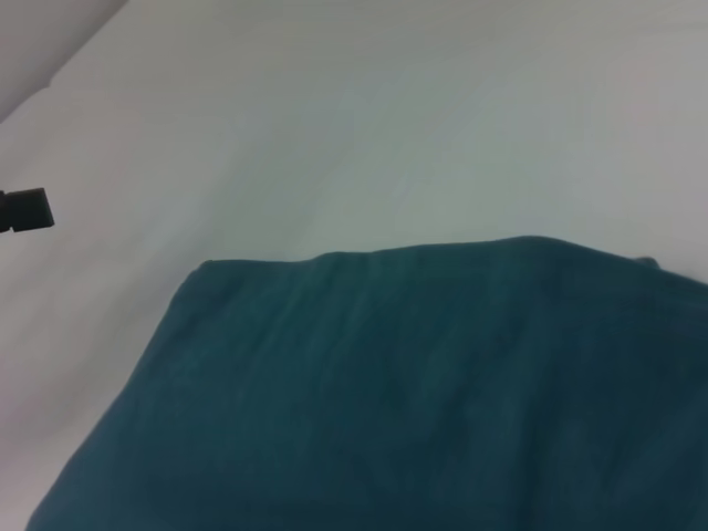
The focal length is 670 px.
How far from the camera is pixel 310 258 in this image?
34.3 centimetres

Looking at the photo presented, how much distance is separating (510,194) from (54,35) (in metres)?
0.69

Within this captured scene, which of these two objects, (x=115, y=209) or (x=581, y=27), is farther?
(x=115, y=209)

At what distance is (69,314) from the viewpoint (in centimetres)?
41.6

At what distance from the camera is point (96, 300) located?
16.13 inches

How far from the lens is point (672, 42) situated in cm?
32.7

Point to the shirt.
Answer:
(420,399)

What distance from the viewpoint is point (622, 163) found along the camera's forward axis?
290 mm

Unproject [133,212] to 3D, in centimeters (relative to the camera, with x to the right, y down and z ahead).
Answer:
(-15.7, -3.8, 46.6)

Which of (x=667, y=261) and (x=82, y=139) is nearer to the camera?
(x=667, y=261)

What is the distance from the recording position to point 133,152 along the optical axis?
1.766 ft

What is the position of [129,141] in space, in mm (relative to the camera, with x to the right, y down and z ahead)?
(-190, -105, 556)

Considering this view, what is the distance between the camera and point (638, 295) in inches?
9.23

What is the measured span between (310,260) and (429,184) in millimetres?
72

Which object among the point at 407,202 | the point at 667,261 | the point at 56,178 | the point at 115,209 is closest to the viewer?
the point at 667,261

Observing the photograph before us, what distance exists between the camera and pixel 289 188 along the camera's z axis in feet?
1.30

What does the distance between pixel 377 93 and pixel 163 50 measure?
335 mm

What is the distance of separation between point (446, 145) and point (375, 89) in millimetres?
94
